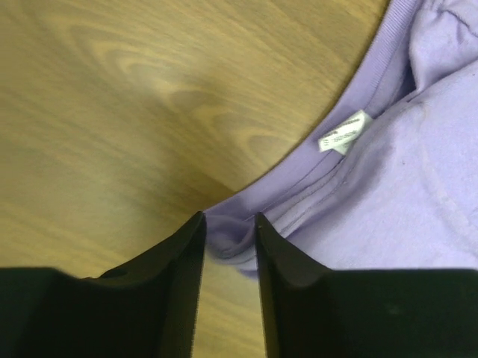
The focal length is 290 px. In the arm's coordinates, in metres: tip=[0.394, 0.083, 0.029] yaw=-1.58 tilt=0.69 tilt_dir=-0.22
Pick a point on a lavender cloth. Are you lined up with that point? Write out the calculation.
Lavender cloth: pixel (422, 74)
Spot straight below the gripper: (227, 209)
Error right in the image: about 0.098 m
Error up in the image: about 0.070 m
Image right, in the arm's axes = (cos(yaw), sin(yaw)) = (cos(-1.58), sin(-1.58)) = (-0.009, -1.000)
Image up, in the arm's axes = (-sin(yaw), cos(yaw)) = (1.000, -0.009)
Move = error right * image right + error up * image up = 0.098 * (-0.009, -1.000) + 0.070 * (1.000, -0.009) = (0.069, -0.099) m
New position = tip + move = (0.394, 0.083) + (0.069, -0.099) = (0.463, -0.016) m
Distance to move = sqrt(0.069^2 + (-0.099)^2) = 0.121 m
Lined up (within 0.02 m)? 0.121 >= 0.02, so no
